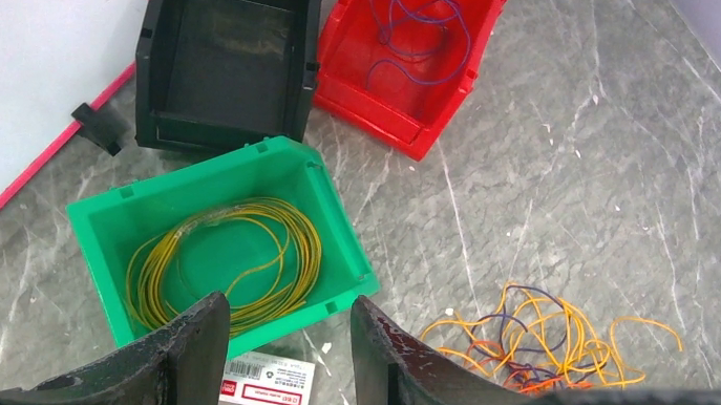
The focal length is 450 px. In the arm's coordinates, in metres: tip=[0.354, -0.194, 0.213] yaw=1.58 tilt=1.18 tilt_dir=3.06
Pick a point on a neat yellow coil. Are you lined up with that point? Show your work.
Neat yellow coil: pixel (149, 306)
Going straight down, the gripper lands at: (251, 337)
Error right in the image ≈ -0.068 m
Error up in the image ≈ 0.025 m
Image right, in the arm's axes = (cos(yaw), sin(yaw)) = (cos(1.58), sin(1.58)) = (-0.009, 1.000)
Image up, in the arm's axes = (-sin(yaw), cos(yaw)) = (-1.000, -0.009)
Move = error right × image right + error up × image up = -0.068 × (-0.009, 1.000) + 0.025 × (-1.000, -0.009) = (-0.024, -0.068) m
New position = tip + move = (0.354, -0.194) + (-0.024, -0.068) = (0.330, -0.262) m
Length of the move = √((-0.024)² + (-0.068)²) = 0.072 m
Lined up (within 0.02 m)? 0.072 ≥ 0.02, so no
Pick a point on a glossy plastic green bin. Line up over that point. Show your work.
Glossy plastic green bin: pixel (276, 168)
Going straight down, the gripper lands at: (251, 337)
Error right in the image ≈ 0.014 m
Error up in the image ≈ 0.122 m
Image right, in the arm's axes = (cos(yaw), sin(yaw)) = (cos(1.58), sin(1.58)) = (-0.009, 1.000)
Image up, in the arm's axes = (-sin(yaw), cos(yaw)) = (-1.000, -0.009)
Move = error right × image right + error up × image up = 0.014 × (-0.009, 1.000) + 0.122 × (-1.000, -0.009) = (-0.122, 0.013) m
New position = tip + move = (0.354, -0.194) + (-0.122, 0.013) = (0.232, -0.181) m
Length of the move = √((-0.122)² + 0.013²) = 0.123 m
Already lined up (within 0.02 m)? 0.123 ≥ 0.02, so no
